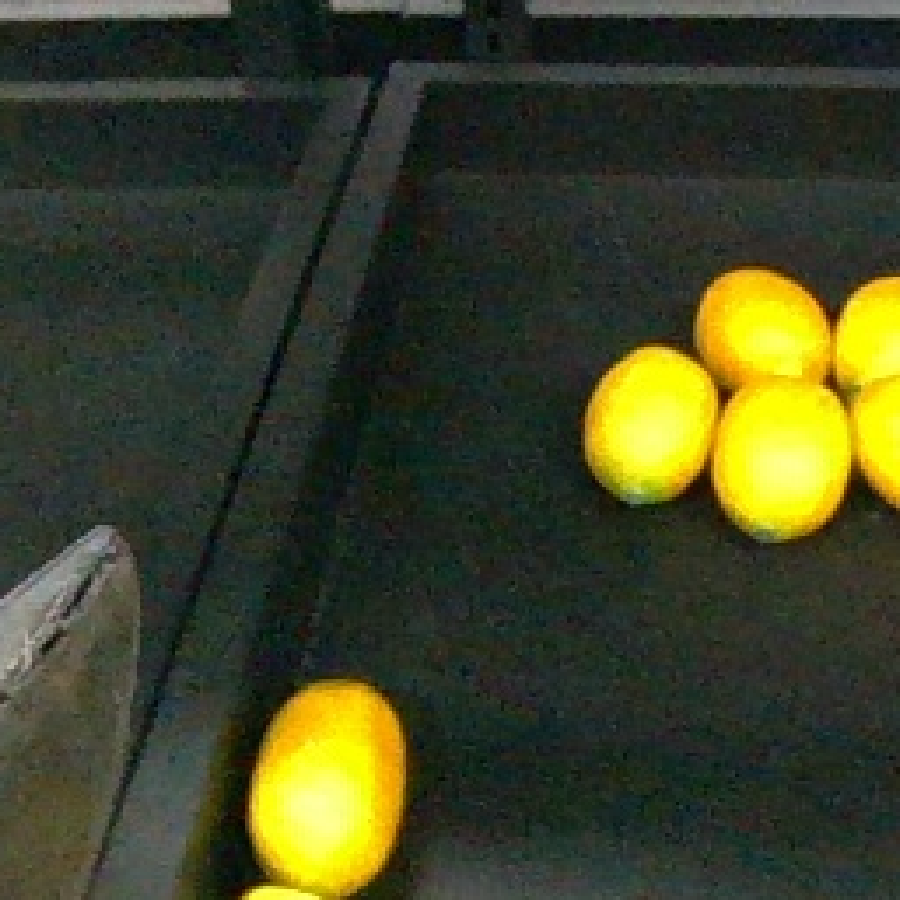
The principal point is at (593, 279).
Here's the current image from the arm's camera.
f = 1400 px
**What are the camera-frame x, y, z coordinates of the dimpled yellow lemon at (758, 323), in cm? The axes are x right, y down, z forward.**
(8.5, 2.3, 72.1)

